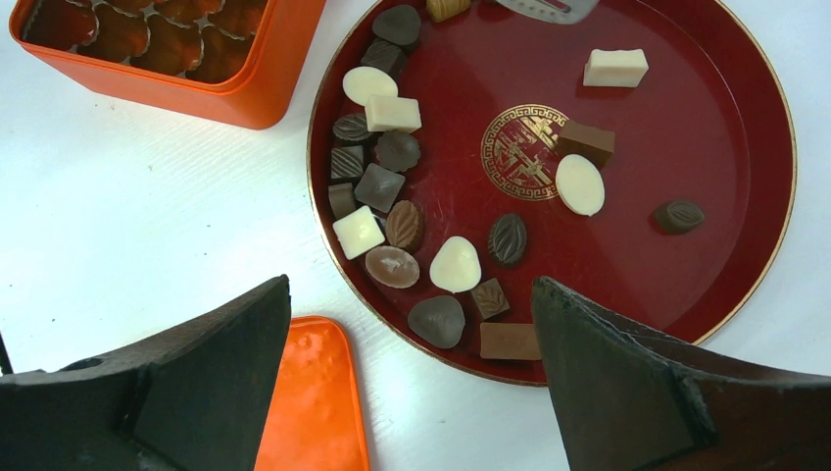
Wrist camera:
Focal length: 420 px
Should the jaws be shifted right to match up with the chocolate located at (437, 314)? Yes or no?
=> Yes.
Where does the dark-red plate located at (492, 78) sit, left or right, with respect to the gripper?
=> Right.
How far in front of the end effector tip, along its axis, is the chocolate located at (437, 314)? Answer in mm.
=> 45 mm.
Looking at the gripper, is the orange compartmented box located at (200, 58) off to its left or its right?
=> Left.
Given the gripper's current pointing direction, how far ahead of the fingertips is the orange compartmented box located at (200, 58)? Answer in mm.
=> 194 mm.
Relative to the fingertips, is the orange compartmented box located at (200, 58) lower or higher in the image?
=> Higher.
